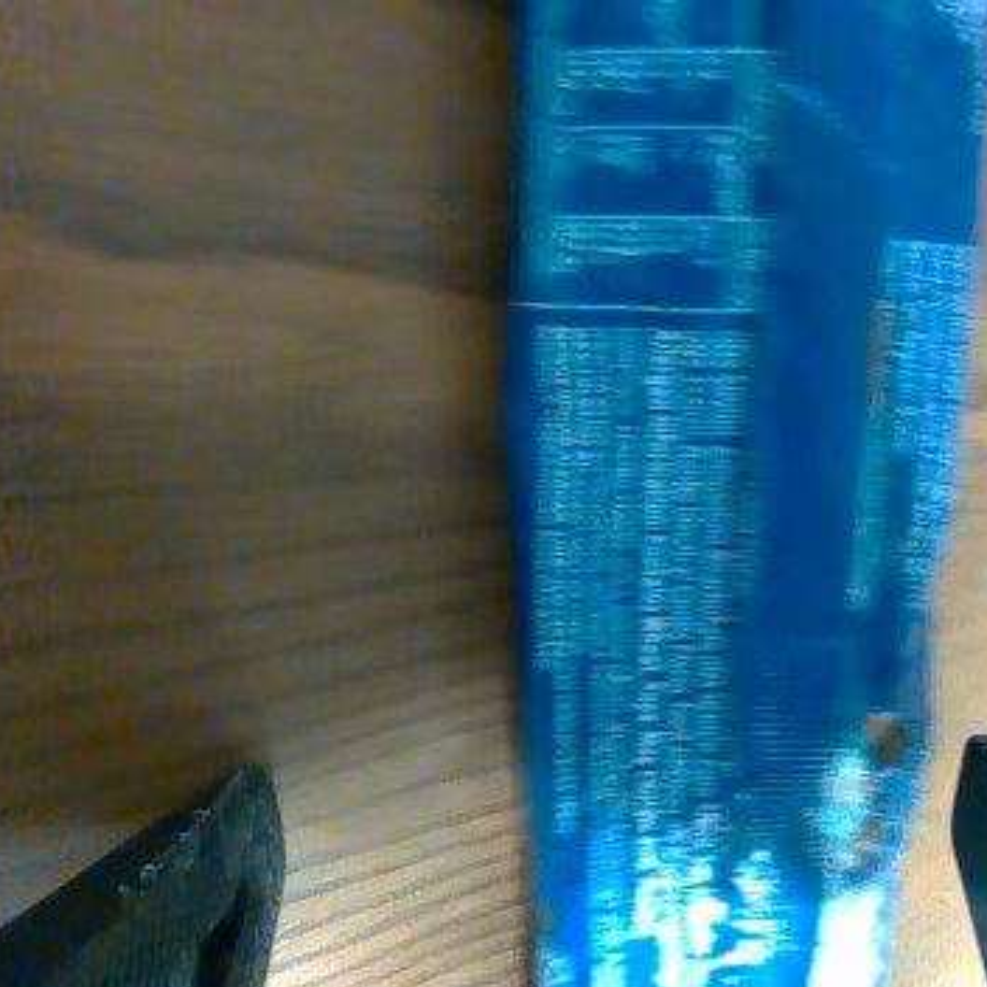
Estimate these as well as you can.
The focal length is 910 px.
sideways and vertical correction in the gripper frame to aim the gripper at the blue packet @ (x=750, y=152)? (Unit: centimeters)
right 1.6 centimeters; up 6.5 centimeters
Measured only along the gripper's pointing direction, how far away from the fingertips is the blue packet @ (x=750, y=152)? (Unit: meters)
0.022 meters
